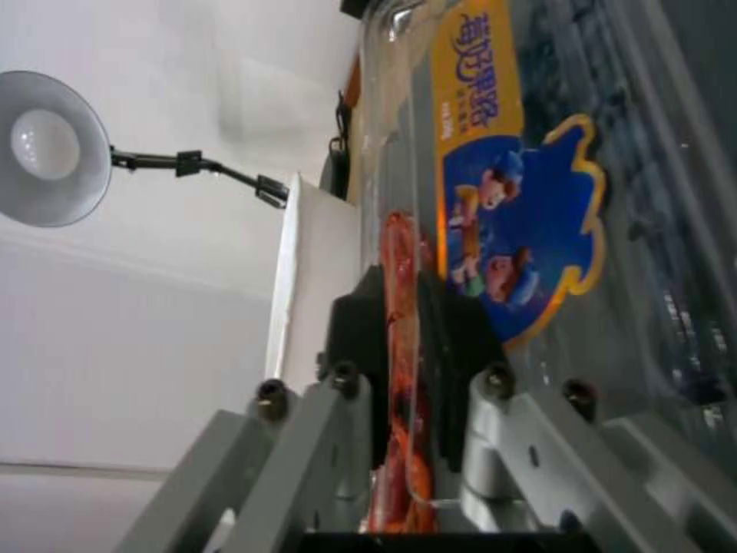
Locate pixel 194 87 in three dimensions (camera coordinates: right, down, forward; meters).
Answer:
(-0.317, -0.267, 0.674)

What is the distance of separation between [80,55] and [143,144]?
0.528 feet

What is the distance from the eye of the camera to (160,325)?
1096mm

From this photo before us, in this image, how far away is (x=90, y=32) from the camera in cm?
59.2

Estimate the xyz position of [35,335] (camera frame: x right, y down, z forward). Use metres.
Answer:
(-0.883, 0.104, 0.983)

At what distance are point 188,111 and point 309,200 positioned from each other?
459 millimetres

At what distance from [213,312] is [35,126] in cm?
80.5

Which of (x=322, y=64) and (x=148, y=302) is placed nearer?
(x=322, y=64)

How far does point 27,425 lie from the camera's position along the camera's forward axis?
0.948 m

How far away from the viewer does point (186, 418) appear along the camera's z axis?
1.089 metres

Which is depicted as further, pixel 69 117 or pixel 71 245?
pixel 71 245

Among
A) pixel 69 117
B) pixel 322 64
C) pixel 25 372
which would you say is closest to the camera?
pixel 69 117

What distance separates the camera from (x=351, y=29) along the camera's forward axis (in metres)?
0.568

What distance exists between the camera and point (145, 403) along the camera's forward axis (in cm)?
105.4

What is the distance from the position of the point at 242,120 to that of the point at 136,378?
27.06 inches

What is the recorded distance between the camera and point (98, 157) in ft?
1.376

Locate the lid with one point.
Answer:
(399, 201)

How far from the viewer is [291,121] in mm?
728
